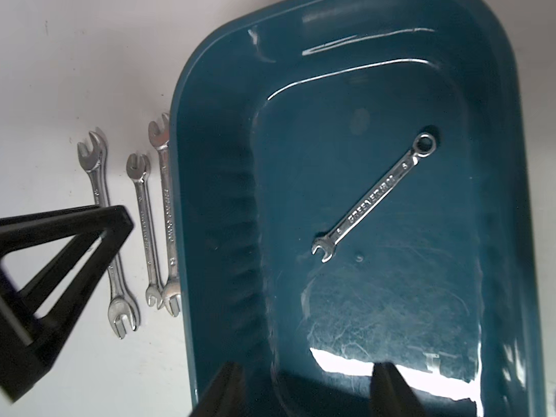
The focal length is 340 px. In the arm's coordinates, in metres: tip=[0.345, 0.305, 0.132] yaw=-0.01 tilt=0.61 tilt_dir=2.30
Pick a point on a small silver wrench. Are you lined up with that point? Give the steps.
Small silver wrench: at (158, 134)
Where the gripper would land if it went straight down: (387, 274)
Error right in the picture ≈ -0.184 m
Error up in the picture ≈ 0.083 m
Picture right, in the arm's axes = (cos(yaw), sin(yaw)) = (cos(-0.01), sin(-0.01)) = (1.000, -0.010)
Picture up, in the arm's axes = (-sin(yaw), cos(yaw)) = (0.010, 1.000)
Move = error right · picture right + error up · picture up = -0.184 · (1.000, -0.010) + 0.083 · (0.010, 1.000) = (-0.183, 0.085) m
Target = tip + move = (0.345, 0.305) + (-0.183, 0.085) = (0.162, 0.390) m
Length of the move = √((-0.183)² + 0.085²) = 0.202 m
Lined up (within 0.02 m)? 0.202 ≥ 0.02, so no
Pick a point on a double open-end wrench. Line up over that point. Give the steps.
Double open-end wrench: at (124, 310)
Where the gripper would land if it went straight down: (387, 274)
Error right in the picture ≈ -0.229 m
Error up in the picture ≈ -0.059 m
Picture right, in the arm's axes = (cos(yaw), sin(yaw)) = (cos(-0.01), sin(-0.01)) = (1.000, -0.010)
Picture up, in the arm's axes = (-sin(yaw), cos(yaw)) = (0.010, 1.000)
Move = error right · picture right + error up · picture up = -0.229 · (1.000, -0.010) + (-0.059) · (0.010, 1.000) = (-0.230, -0.057) m
Target = tip + move = (0.345, 0.305) + (-0.230, -0.057) = (0.115, 0.248) m
Length of the move = √((-0.230)² + (-0.057)²) = 0.237 m
Already lined up (within 0.02 m)? 0.237 ≥ 0.02, so no
